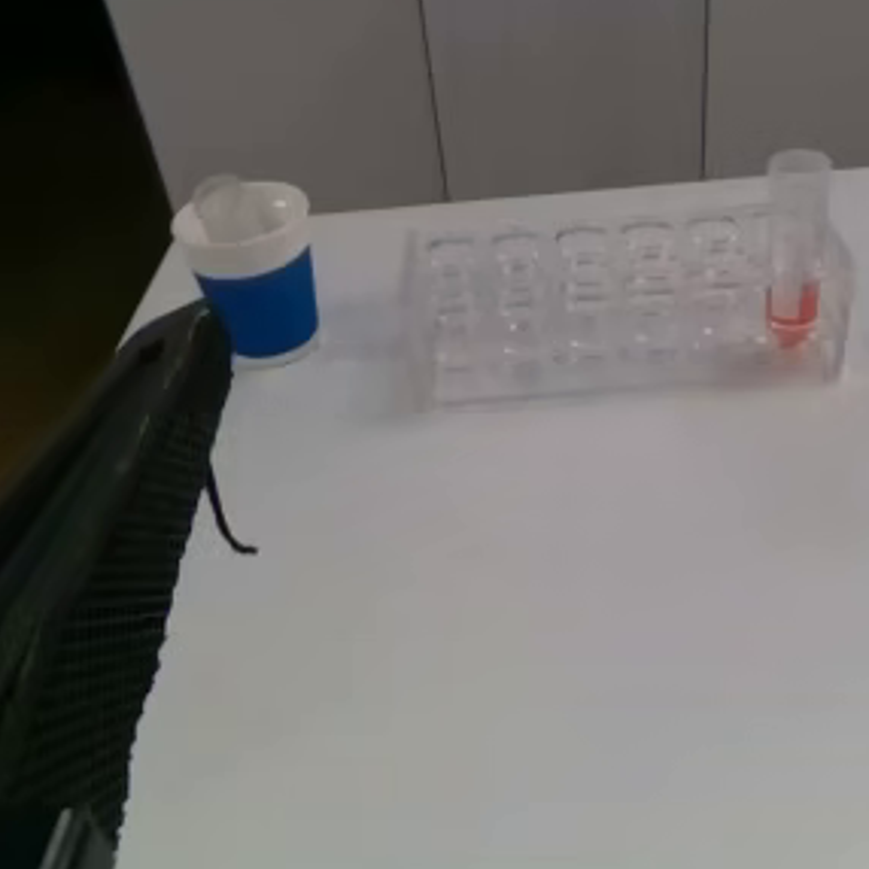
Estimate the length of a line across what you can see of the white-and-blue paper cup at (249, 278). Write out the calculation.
Actual size ~ 6.2 cm
Edges: (208, 294), (310, 256)
Size in pixels = sqrt((310 - 208)**2 + (294 - 256)**2) = 109 px
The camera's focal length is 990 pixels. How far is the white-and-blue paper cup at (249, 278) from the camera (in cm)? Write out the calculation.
Distance = focal length * actual size / size in pixels = 990 * 6.2 / 109 = 56.3 cm
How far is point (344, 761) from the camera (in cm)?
38.3
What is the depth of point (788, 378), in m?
0.544
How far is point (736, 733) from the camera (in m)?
0.377
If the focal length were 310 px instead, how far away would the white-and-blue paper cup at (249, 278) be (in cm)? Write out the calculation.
Distance = focal length * actual size / size in pixels = 310 * 6.2 / 109 = 17.6 cm
